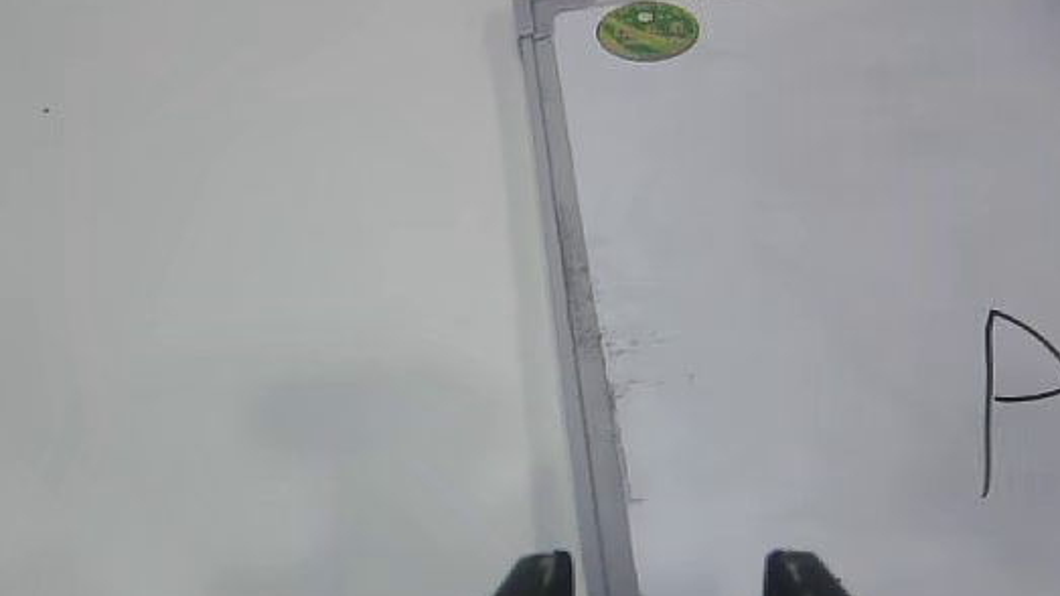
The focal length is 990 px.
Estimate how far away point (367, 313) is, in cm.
41.9
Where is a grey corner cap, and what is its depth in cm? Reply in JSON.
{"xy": [542, 1], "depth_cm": 55.5}
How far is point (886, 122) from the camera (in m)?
0.487
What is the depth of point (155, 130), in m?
0.496
